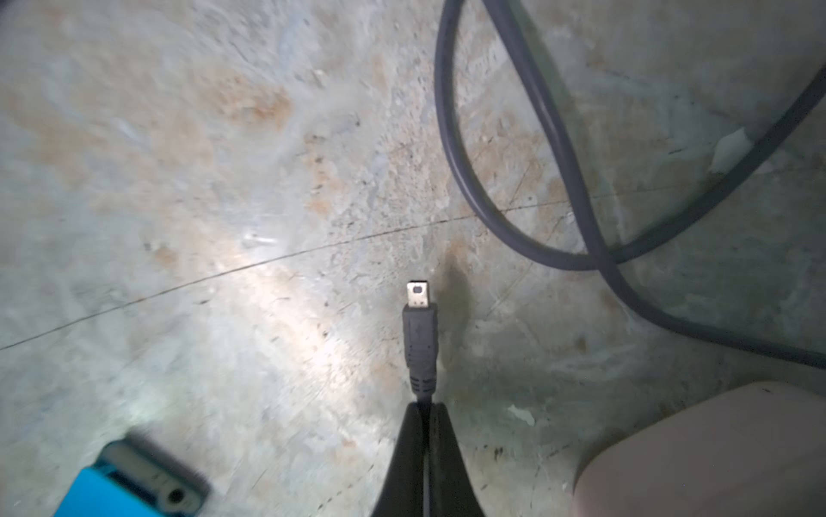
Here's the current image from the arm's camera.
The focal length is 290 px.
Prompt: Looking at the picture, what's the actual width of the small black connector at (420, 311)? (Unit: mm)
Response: About 10 mm, judging by the image.

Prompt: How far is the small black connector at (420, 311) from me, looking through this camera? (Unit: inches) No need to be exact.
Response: I'd estimate 3 in.

